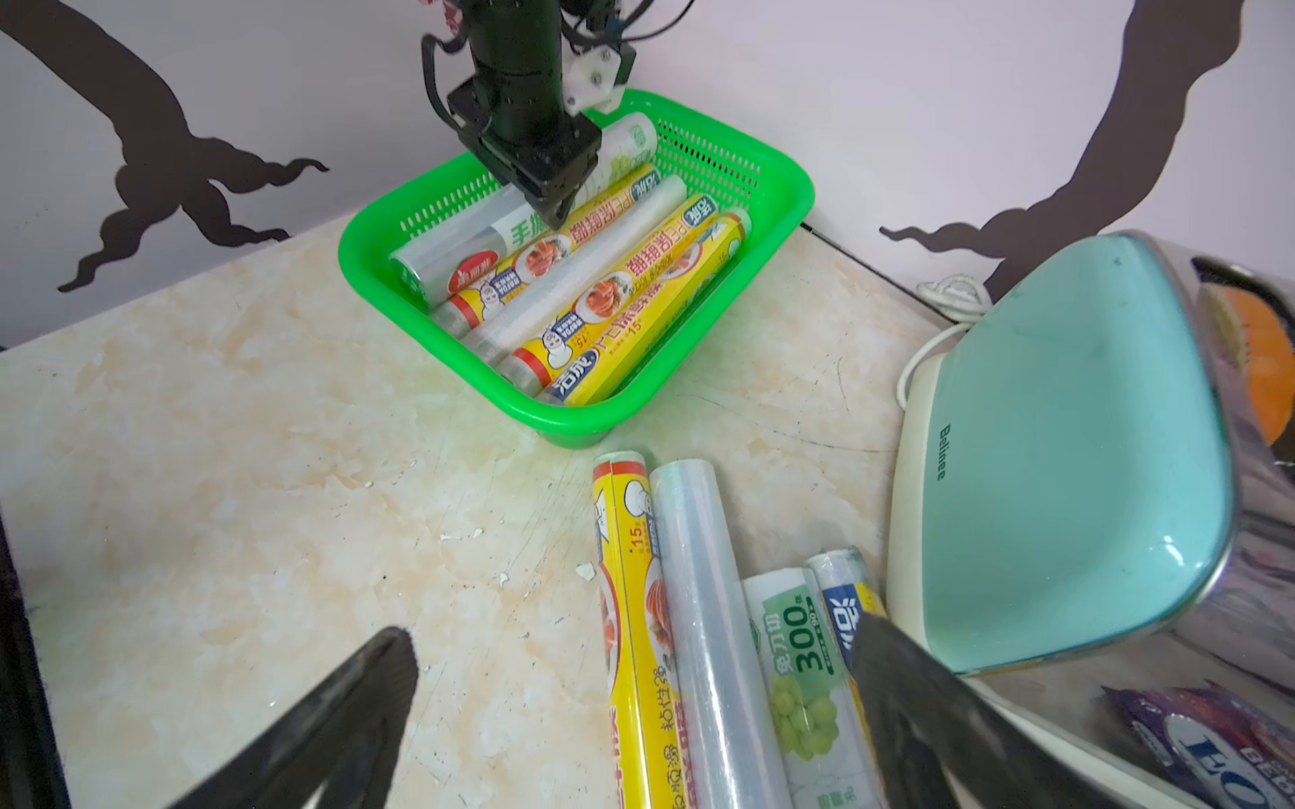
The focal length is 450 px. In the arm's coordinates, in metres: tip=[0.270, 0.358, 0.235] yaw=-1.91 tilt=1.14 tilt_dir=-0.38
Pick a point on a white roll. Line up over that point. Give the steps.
White roll: at (739, 776)
Going straight down, the gripper lands at: (600, 728)
Gap right in the picture ~ 0.070 m
Gap up in the picture ~ -0.020 m
Picture right, in the arm's axes = (cos(yaw), sin(yaw)) = (cos(-1.91), sin(-1.91)) = (-0.333, -0.943)
Picture up, in the arm's axes = (-sin(yaw), cos(yaw)) = (0.943, -0.333)
Move = gap right * picture right + gap up * picture up = 0.070 * (-0.333, -0.943) + (-0.020) * (0.943, -0.333) = (-0.042, -0.059) m
Target = tip + move = (0.270, 0.358) + (-0.042, -0.059) = (0.228, 0.299) m
Length of the move = sqrt((-0.042)**2 + (-0.059)**2) = 0.072 m
Already lined up (within 0.02 m)? 0.072 >= 0.02, so no
